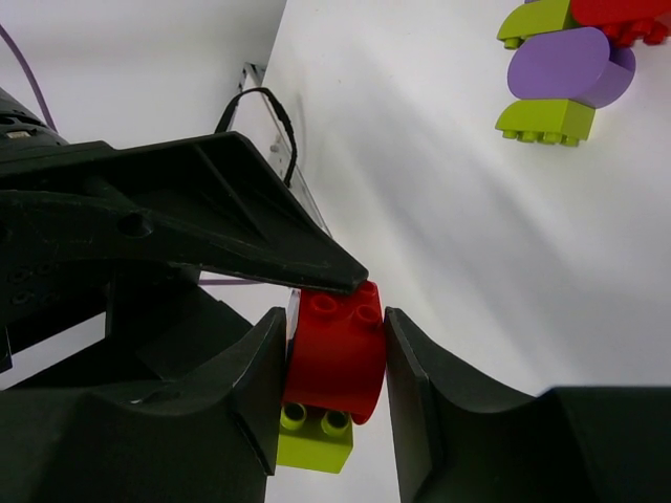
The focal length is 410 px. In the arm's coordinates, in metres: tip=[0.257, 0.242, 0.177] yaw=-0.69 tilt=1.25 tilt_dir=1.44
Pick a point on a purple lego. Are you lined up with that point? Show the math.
Purple lego: at (574, 65)
Spot straight below the gripper: (598, 302)
Error right in the picture ~ 0.010 m (as if seen from straight overhead; perspective puts the point's pixel left of the landing spot)
Error up in the picture ~ 0.135 m
Picture right, in the arm's axes = (cos(yaw), sin(yaw)) = (cos(-0.69), sin(-0.69)) = (0.771, -0.637)
Picture up, in the arm's axes = (-sin(yaw), cos(yaw)) = (0.637, 0.771)
Move = error right * picture right + error up * picture up = 0.010 * (0.771, -0.637) + 0.135 * (0.637, 0.771) = (0.094, 0.098) m
Target = tip + move = (0.257, 0.242) + (0.094, 0.098) = (0.351, 0.340) m
Distance to move = sqrt(0.094**2 + 0.098**2) = 0.136 m
Lined up (within 0.02 m)? 0.136 >= 0.02, so no
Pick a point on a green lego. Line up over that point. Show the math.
Green lego: at (546, 121)
Spot straight below the gripper: (598, 302)
Error right in the picture ~ -0.009 m
Error up in the picture ~ 0.110 m
Picture right, in the arm's axes = (cos(yaw), sin(yaw)) = (cos(-0.69), sin(-0.69)) = (0.771, -0.637)
Picture up, in the arm's axes = (-sin(yaw), cos(yaw)) = (0.637, 0.771)
Move = error right * picture right + error up * picture up = -0.009 * (0.771, -0.637) + 0.110 * (0.637, 0.771) = (0.063, 0.091) m
Target = tip + move = (0.257, 0.242) + (0.063, 0.091) = (0.320, 0.333) m
Distance to move = sqrt(0.063**2 + 0.091**2) = 0.111 m
Lined up before moving (within 0.02 m)? 0.111 >= 0.02, so no
